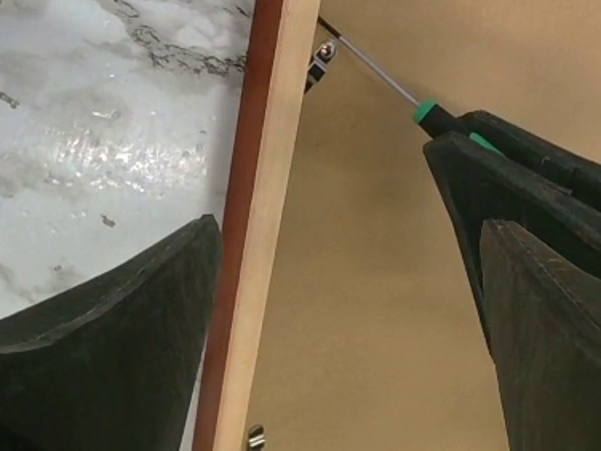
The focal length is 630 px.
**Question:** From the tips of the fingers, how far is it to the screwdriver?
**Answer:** 0.076 m

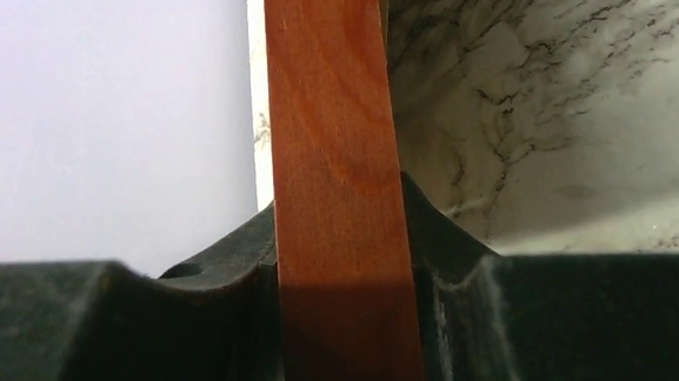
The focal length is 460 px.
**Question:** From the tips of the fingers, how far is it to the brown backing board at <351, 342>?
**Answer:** 0.077 m

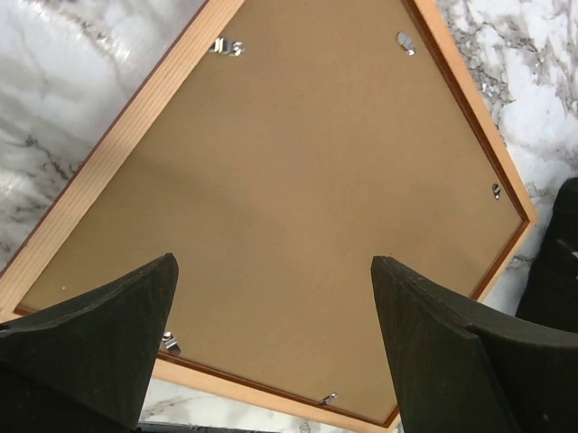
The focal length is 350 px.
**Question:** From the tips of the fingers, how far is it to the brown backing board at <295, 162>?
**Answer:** 0.121 m

